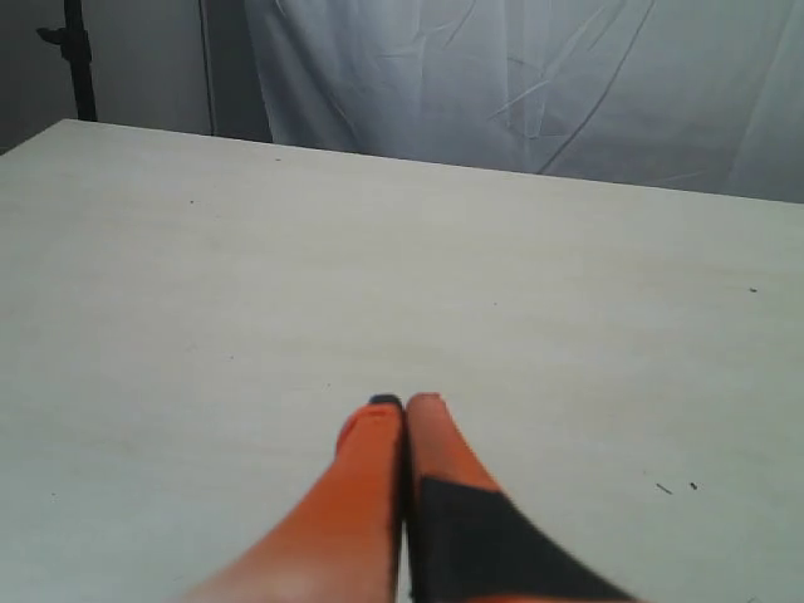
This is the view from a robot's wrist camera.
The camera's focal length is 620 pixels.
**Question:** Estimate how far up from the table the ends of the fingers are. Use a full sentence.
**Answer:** To bring its tips level with the table, the hand must descend 17.5 centimetres.

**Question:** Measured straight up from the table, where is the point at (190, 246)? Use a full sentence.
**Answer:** Relative to the table, the height of the point at (190, 246) is 0.0 centimetres.

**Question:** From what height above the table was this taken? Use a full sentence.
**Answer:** The camera is 26.6 centimetres above the table.

